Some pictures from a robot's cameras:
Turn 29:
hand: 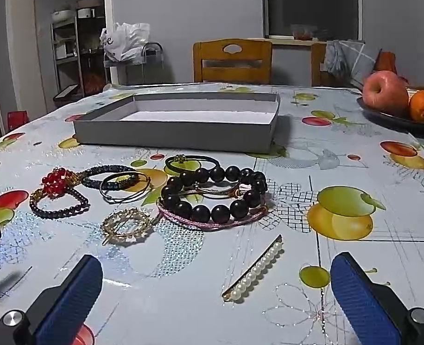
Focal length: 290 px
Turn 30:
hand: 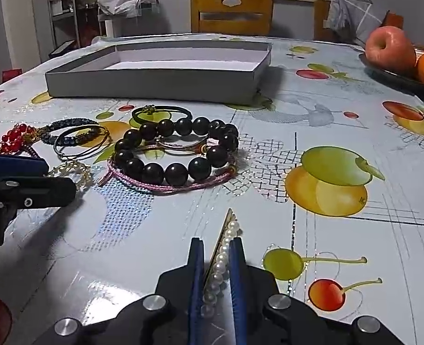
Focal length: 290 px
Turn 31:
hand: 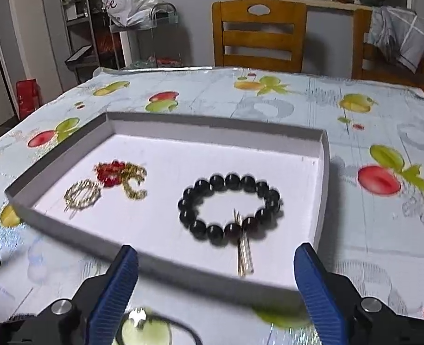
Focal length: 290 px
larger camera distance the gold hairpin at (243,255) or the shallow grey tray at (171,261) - The gold hairpin
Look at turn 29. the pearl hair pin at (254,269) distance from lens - 16.7 cm
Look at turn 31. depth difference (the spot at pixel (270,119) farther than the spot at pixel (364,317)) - 33.2 cm
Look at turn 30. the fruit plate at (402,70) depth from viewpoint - 36.1 cm
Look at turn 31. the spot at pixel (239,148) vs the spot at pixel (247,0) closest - The spot at pixel (239,148)
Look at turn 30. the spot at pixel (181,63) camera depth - 45.6 cm
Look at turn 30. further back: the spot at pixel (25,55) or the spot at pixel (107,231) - The spot at pixel (25,55)
